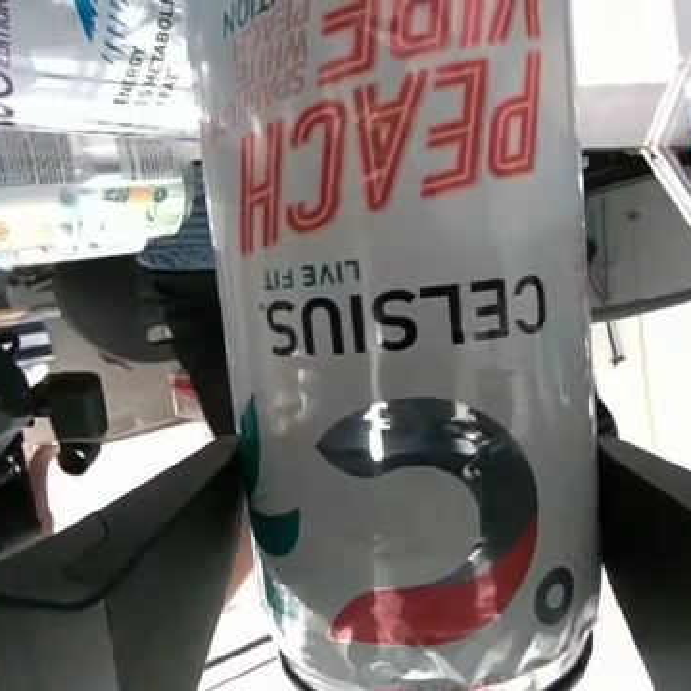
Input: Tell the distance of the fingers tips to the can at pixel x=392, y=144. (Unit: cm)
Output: 5.7 centimetres.
